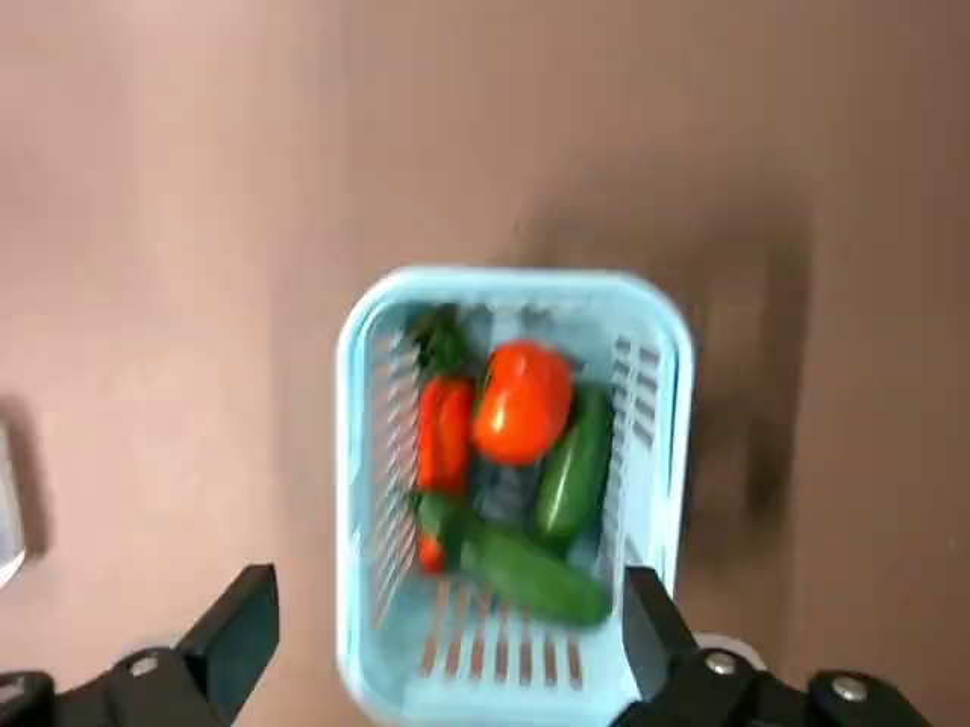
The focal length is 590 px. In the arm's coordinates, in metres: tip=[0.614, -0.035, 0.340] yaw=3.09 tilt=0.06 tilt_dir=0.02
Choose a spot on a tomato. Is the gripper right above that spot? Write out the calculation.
Tomato: pixel (525, 402)
Spot straight below the gripper: (499, 400)
Error right in the picture ≈ 0.018 m
Error up in the picture ≈ -0.001 m
Picture right, in the arm's axes = (cos(yaw), sin(yaw)) = (cos(3.09), sin(3.09)) = (-0.999, 0.052)
Picture up, in the arm's axes = (-sin(yaw), cos(yaw)) = (-0.052, -0.999)
Move = error right * picture right + error up * picture up = 0.018 * (-0.999, 0.052) + (-0.001) * (-0.052, -0.999) = (-0.018, 0.002) m
New position = tip + move = (0.614, -0.035) + (-0.018, 0.002) = (0.596, -0.033) m
Distance to move = sqrt((-0.018)^2 + 0.002^2) = 0.018 m
Lined up (within 0.02 m)? 0.018 < 0.02, so yes
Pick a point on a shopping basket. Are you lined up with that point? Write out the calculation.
Shopping basket: pixel (359, 499)
Spot straight below the gripper: (499, 400)
Error right in the picture ≈ -0.081 m
Error up in the picture ≈ -0.049 m
Picture right, in the arm's axes = (cos(yaw), sin(yaw)) = (cos(3.09), sin(3.09)) = (-0.999, 0.052)
Picture up, in the arm's axes = (-sin(yaw), cos(yaw)) = (-0.052, -0.999)
Move = error right * picture right + error up * picture up = -0.081 * (-0.999, 0.052) + (-0.049) * (-0.052, -0.999) = (0.083, 0.045) m
New position = tip + move = (0.614, -0.035) + (0.083, 0.045) = (0.697, 0.010) m
Distance to move = sqrt(0.083^2 + 0.045^2) = 0.094 m
Lined up (within 0.02 m)? 0.094 >= 0.02, so no
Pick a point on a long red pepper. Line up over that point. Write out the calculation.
Long red pepper: pixel (441, 432)
Spot straight below the gripper: (499, 400)
Error right in the picture ≈ -0.045 m
Error up in the picture ≈ -0.032 m
Picture right, in the arm's axes = (cos(yaw), sin(yaw)) = (cos(3.09), sin(3.09)) = (-0.999, 0.052)
Picture up, in the arm's axes = (-sin(yaw), cos(yaw)) = (-0.052, -0.999)
Move = error right * picture right + error up * picture up = -0.045 * (-0.999, 0.052) + (-0.032) * (-0.052, -0.999) = (0.047, 0.030) m
New position = tip + move = (0.614, -0.035) + (0.047, 0.030) = (0.661, -0.005) m
Distance to move = sqrt(0.047^2 + 0.030^2) = 0.056 m
Lined up to begin with (within 0.02 m)? 0.056 >= 0.02, so no
